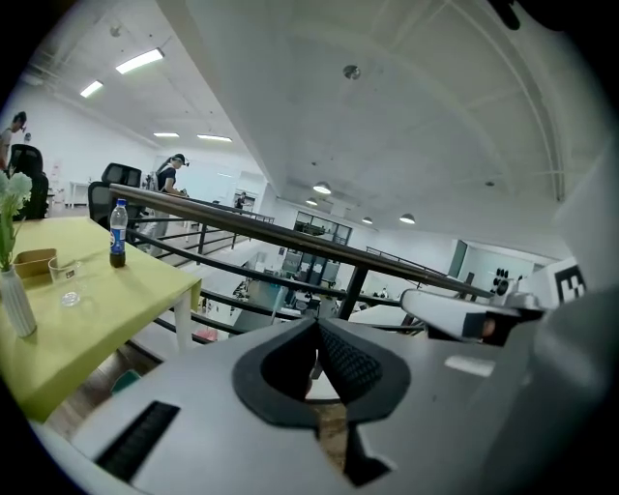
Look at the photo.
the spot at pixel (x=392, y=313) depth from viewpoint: 107 in
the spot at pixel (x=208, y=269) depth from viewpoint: 74 in
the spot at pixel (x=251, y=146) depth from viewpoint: 89 in
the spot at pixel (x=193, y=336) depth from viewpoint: 25 in
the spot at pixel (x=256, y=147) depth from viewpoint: 92 in
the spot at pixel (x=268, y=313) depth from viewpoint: 26 in
